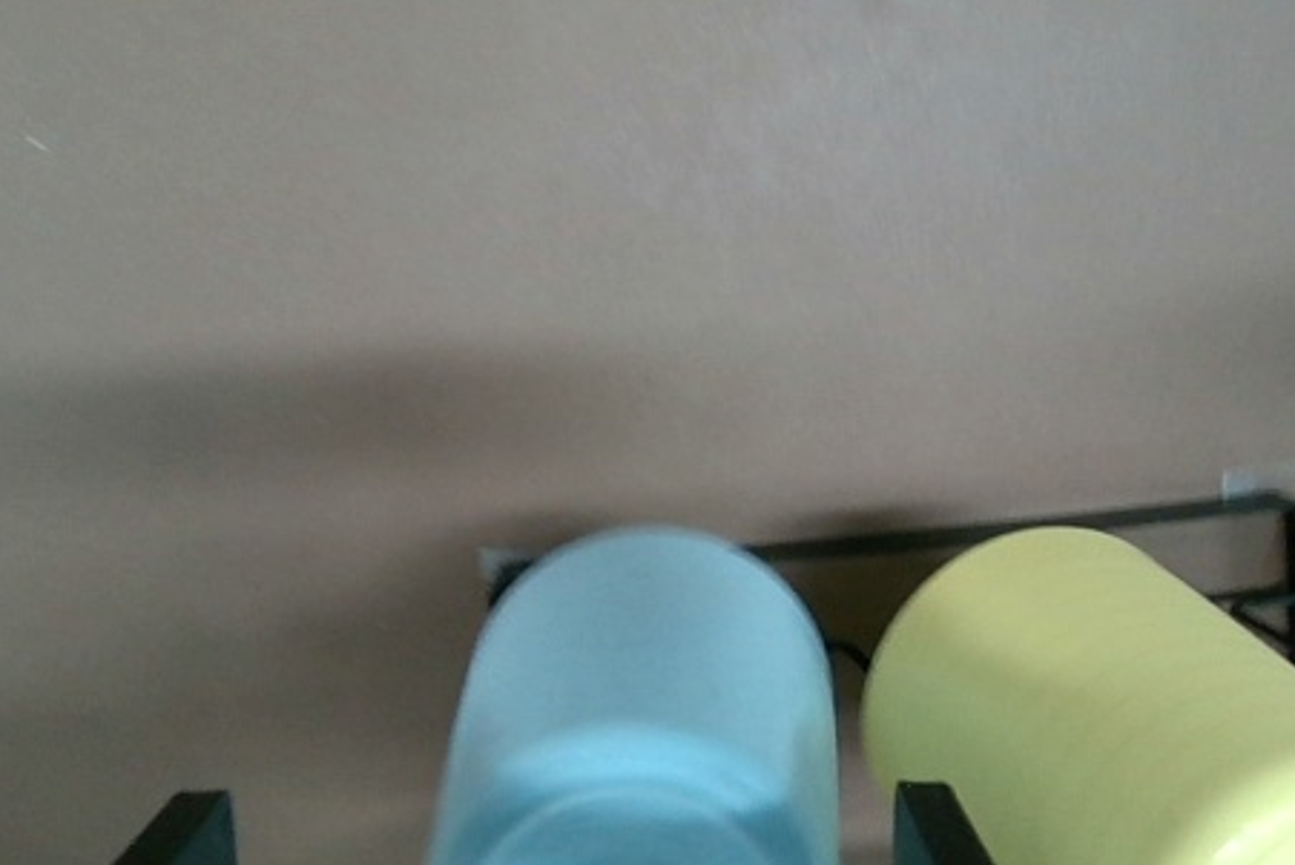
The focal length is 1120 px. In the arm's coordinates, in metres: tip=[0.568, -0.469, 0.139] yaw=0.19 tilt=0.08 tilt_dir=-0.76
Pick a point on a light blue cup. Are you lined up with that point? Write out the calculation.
Light blue cup: pixel (638, 791)
Going straight down, the gripper lands at: (570, 807)
Error right in the picture ~ 0.010 m
Error up in the picture ~ 0.007 m
Picture right, in the arm's axes = (cos(yaw), sin(yaw)) = (cos(0.19), sin(0.19)) = (0.982, 0.189)
Picture up, in the arm's axes = (-sin(yaw), cos(yaw)) = (-0.189, 0.982)
Move = error right * picture right + error up * picture up = 0.010 * (0.982, 0.189) + 0.007 * (-0.189, 0.982) = (0.008, 0.009) m
Target = tip + move = (0.568, -0.469) + (0.008, 0.009) = (0.576, -0.460) m
Distance to move = sqrt(0.008**2 + 0.009**2) = 0.012 m
Lined up (within 0.02 m)? 0.012 < 0.02, so yes
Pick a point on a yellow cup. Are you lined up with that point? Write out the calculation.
Yellow cup: pixel (1164, 748)
Going straight down, the gripper lands at: (570, 807)
Error right in the picture ~ 0.086 m
Error up in the picture ~ 0.008 m
Picture right, in the arm's axes = (cos(yaw), sin(yaw)) = (cos(0.19), sin(0.19)) = (0.982, 0.189)
Picture up, in the arm's axes = (-sin(yaw), cos(yaw)) = (-0.189, 0.982)
Move = error right * picture right + error up * picture up = 0.086 * (0.982, 0.189) + 0.008 * (-0.189, 0.982) = (0.083, 0.024) m
Target = tip + move = (0.568, -0.469) + (0.083, 0.024) = (0.651, -0.445) m
Distance to move = sqrt(0.083**2 + 0.024**2) = 0.086 m
Lined up (within 0.02 m)? 0.086 >= 0.02, so no
